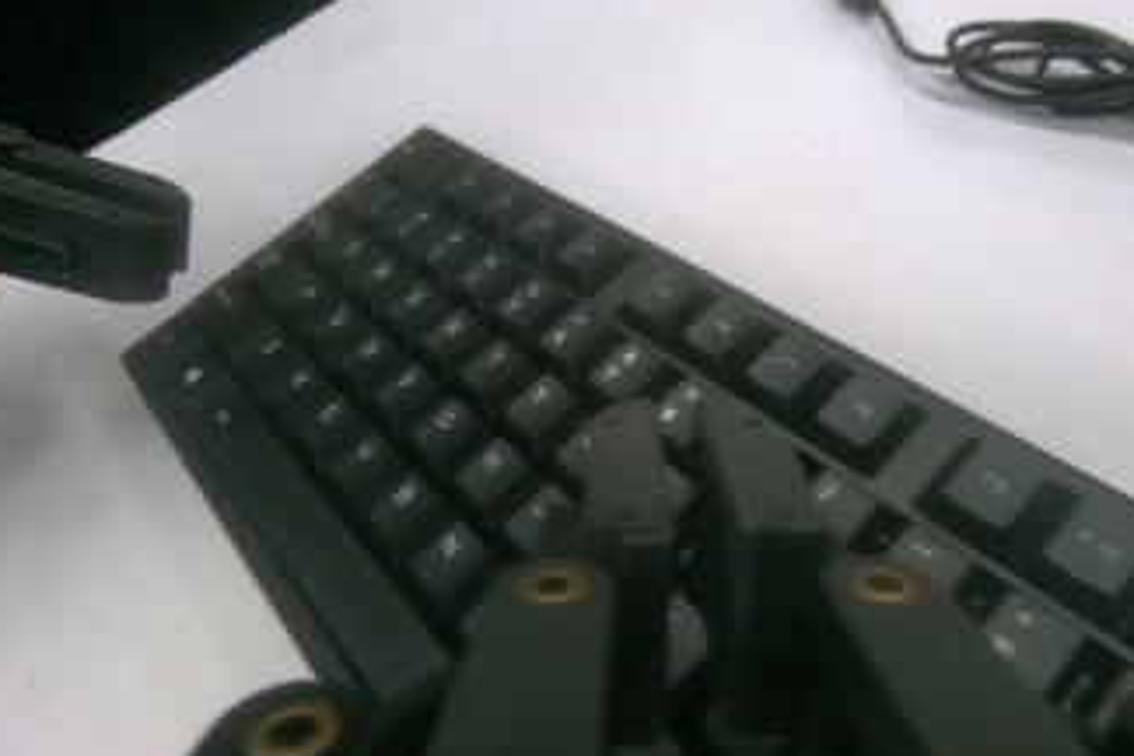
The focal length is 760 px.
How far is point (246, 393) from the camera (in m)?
0.212
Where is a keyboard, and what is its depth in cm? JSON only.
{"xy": [376, 383], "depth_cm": 19.9}
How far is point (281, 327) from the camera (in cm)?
22.5
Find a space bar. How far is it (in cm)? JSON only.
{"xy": [383, 645], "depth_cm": 15.2}
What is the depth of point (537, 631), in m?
0.063
